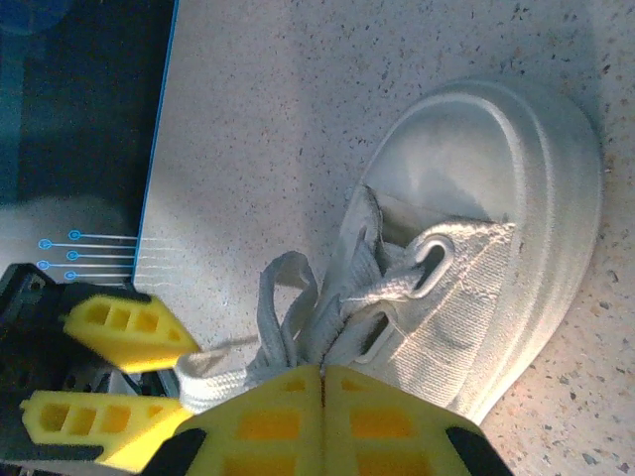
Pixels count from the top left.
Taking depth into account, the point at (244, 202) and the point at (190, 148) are 171 mm apart.
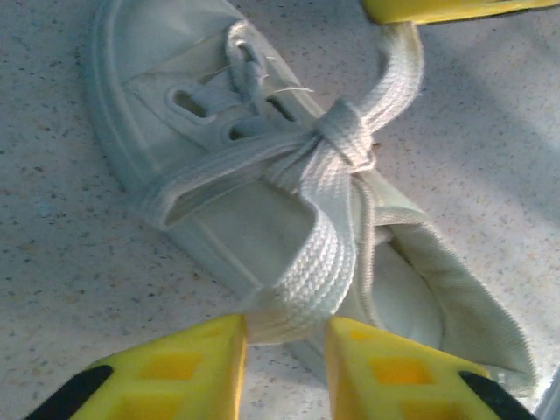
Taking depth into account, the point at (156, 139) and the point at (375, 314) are 110 mm apart.
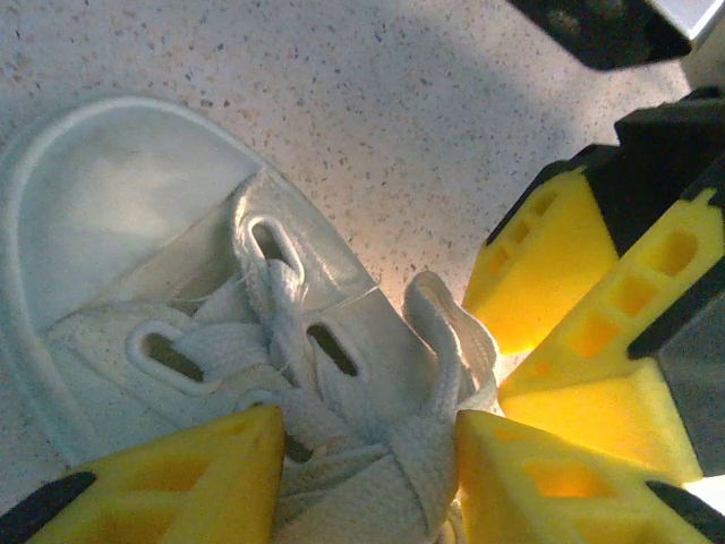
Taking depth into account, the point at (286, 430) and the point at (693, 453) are 83 mm apart.
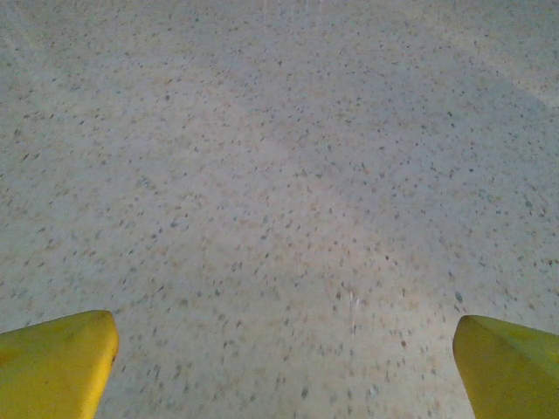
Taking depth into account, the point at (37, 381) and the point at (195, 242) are 128 mm apart.
